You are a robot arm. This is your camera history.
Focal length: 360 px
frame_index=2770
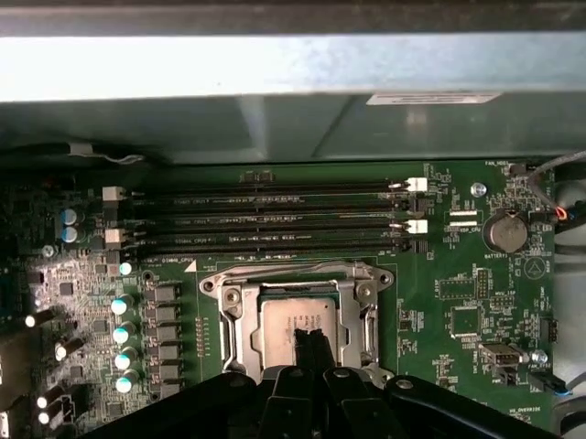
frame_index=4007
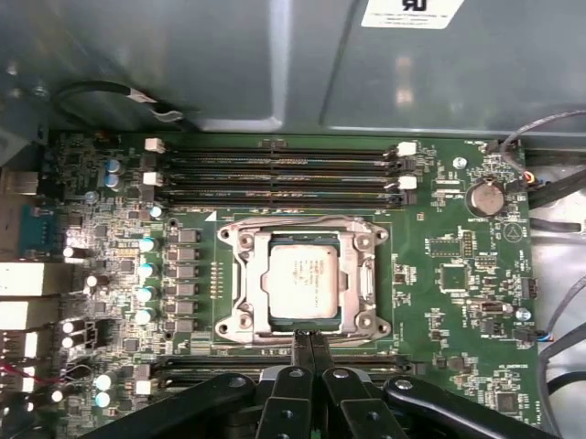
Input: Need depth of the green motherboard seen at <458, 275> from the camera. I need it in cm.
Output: I'd estimate 22.4 cm.
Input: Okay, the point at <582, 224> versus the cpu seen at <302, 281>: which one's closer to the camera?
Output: The closer one is the cpu seen at <302, 281>.
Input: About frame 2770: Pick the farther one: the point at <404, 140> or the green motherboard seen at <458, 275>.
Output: The green motherboard seen at <458, 275> lies farther out.
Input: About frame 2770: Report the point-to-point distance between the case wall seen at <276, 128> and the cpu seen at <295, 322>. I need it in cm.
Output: About 11.0 cm apart.
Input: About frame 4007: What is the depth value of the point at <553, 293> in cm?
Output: 24.0 cm, roughly.
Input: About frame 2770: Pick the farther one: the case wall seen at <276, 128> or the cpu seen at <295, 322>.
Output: The cpu, it's more distant.
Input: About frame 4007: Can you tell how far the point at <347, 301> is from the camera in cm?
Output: About 21.3 cm from the camera.
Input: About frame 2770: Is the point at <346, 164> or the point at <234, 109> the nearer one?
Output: The point at <234, 109> is closer to the camera.
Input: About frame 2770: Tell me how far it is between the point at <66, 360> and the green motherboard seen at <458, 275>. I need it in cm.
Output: Just about 21.9 cm.
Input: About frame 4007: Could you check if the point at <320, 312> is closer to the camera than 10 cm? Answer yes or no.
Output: No.
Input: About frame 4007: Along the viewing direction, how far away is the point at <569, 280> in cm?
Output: Roughly 24.1 cm.
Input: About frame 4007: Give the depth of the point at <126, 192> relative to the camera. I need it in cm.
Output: Approximately 22.3 cm.
